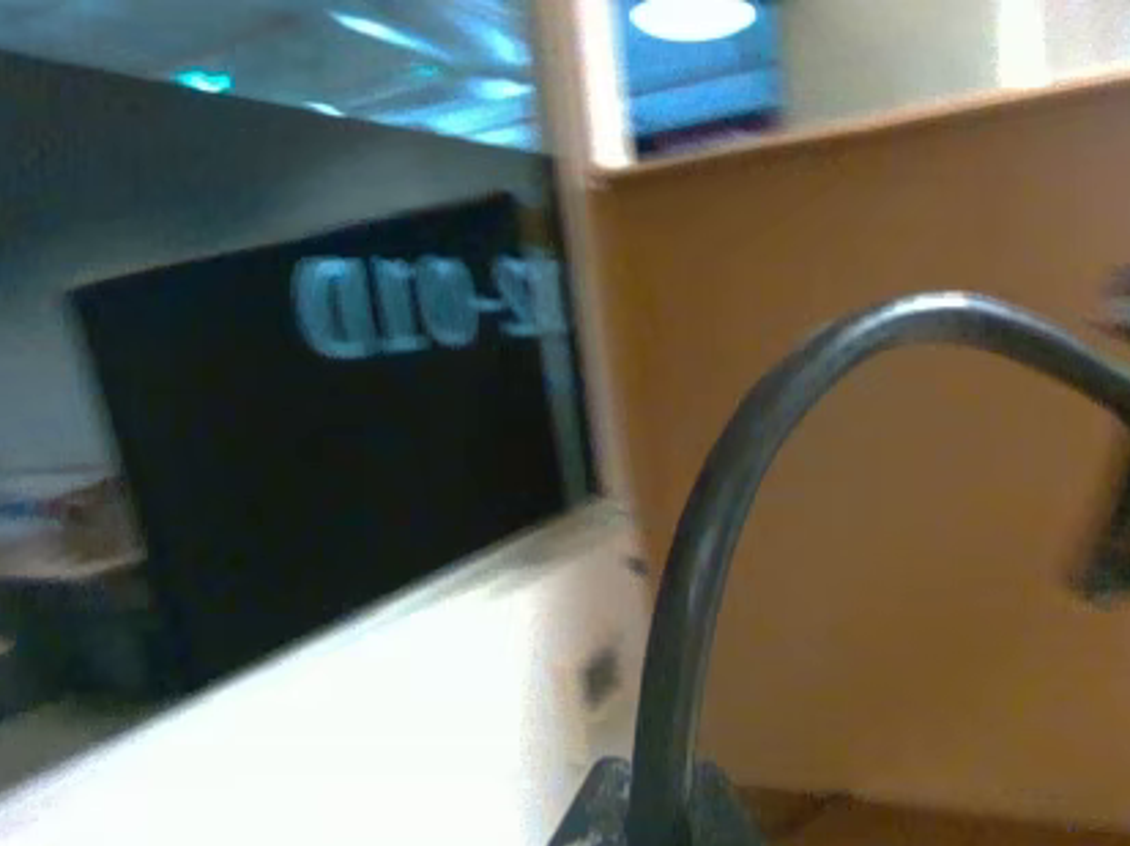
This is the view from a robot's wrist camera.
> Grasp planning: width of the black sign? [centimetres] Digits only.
31.3
